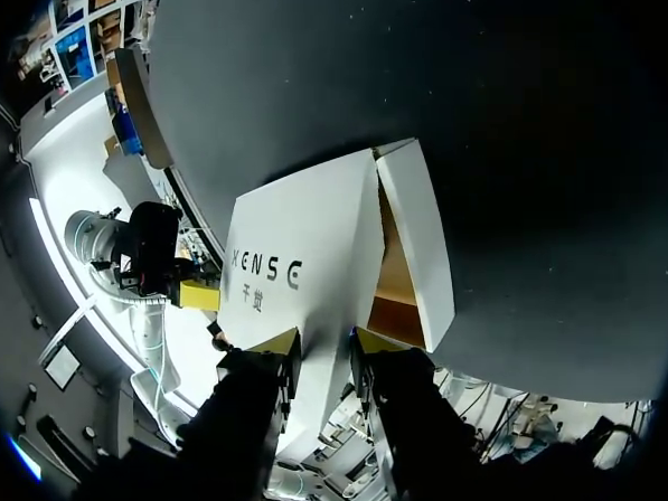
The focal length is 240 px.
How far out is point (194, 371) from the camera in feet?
9.683

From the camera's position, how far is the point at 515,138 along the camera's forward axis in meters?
0.075

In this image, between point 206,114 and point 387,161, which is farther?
point 206,114

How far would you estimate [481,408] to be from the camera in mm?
805

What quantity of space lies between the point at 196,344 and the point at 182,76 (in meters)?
3.775

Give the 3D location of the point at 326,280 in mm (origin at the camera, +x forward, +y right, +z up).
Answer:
(121, -4, -15)

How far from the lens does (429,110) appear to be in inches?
3.86

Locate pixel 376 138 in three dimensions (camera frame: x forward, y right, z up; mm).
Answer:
(131, 26, 69)

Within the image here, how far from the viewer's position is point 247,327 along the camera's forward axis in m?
0.180

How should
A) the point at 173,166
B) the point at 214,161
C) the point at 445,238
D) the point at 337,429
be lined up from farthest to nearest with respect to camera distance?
the point at 337,429
the point at 173,166
the point at 214,161
the point at 445,238

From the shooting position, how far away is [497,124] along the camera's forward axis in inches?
3.07

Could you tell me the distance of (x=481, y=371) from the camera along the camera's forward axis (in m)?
0.180

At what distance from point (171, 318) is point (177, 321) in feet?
0.334

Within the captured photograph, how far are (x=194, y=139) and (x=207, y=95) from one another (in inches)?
5.95

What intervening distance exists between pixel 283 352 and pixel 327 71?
0.525ft

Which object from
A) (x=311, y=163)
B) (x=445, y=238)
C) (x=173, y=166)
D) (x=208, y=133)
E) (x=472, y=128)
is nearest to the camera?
(x=472, y=128)

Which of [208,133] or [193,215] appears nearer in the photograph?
[208,133]

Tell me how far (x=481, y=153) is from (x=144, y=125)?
77.86 inches

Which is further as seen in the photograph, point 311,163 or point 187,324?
point 187,324

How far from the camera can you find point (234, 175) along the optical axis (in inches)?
12.07

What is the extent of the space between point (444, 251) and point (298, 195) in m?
0.099

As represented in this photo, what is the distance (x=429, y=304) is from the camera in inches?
5.20

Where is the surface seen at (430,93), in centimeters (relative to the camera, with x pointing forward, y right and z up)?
(9.2, 4.9, 7.8)
